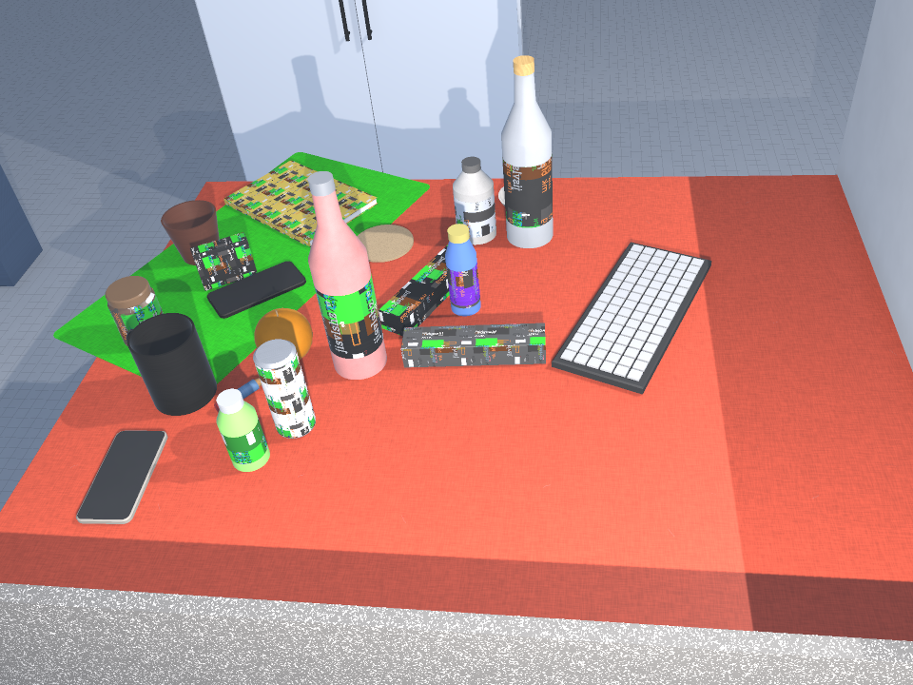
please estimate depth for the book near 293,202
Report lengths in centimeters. roughly 154 cm
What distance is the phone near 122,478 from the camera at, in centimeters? roughly 109 cm
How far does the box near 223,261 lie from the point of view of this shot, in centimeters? roughly 137 cm
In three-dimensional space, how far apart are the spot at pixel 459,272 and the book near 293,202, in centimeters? roughly 45 cm
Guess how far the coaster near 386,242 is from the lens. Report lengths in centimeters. roughly 144 cm
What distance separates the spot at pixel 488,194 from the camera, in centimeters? roughly 137 cm
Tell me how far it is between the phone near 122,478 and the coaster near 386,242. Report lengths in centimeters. roughly 57 cm
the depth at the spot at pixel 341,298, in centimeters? roughly 111 cm
